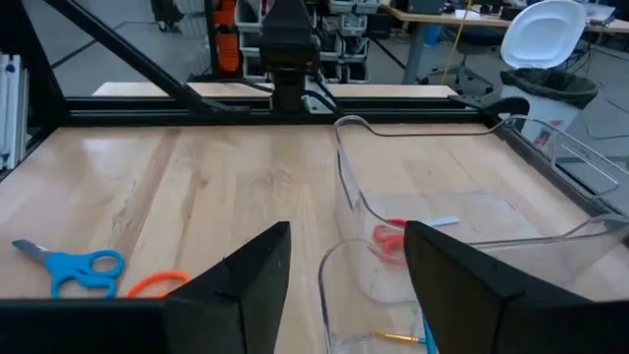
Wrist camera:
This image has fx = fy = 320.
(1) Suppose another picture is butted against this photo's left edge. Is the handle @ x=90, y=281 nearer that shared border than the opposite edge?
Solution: Yes.
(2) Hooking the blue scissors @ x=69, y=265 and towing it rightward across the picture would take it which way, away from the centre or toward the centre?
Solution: Toward the centre.
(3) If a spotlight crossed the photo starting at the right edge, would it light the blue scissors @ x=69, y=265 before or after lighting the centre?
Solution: After.
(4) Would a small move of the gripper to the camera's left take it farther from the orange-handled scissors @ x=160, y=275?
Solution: No.
